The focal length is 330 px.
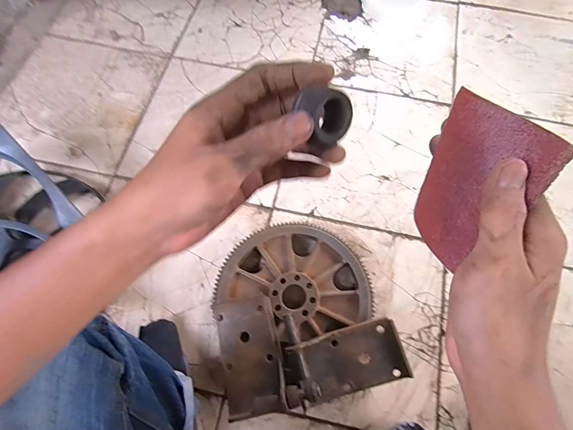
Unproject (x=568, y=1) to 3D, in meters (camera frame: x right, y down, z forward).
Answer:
(0.866, -0.655, 1.022)

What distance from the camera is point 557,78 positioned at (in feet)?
2.980

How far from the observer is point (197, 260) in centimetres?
74.0

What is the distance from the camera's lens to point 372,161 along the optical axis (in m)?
0.843

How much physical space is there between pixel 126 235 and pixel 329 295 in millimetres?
542

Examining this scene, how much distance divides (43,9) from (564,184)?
1563 millimetres

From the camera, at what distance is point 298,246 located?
2.417 ft

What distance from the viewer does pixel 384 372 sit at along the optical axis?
595 mm

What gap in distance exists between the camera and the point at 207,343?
26.51 inches

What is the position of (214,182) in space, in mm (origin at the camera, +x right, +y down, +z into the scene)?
(-37, -17, 170)

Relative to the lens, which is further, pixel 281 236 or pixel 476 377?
pixel 281 236

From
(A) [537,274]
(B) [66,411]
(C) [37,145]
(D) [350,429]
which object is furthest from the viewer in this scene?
(C) [37,145]

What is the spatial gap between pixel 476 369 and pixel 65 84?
1.131 m

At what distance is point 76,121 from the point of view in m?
0.898

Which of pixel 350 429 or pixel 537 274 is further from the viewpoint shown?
pixel 350 429

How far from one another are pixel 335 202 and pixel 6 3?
3.894 feet

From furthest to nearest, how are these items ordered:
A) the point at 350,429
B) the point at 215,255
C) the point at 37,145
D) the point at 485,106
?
1. the point at 37,145
2. the point at 215,255
3. the point at 350,429
4. the point at 485,106

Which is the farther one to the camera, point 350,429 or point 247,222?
point 247,222

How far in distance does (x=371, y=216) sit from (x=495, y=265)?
0.633m

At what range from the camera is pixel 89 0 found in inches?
41.66

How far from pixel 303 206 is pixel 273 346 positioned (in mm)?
321

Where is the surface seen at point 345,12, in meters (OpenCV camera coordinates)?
(0.186, -0.639, 1.047)

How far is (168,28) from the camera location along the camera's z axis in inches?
40.06
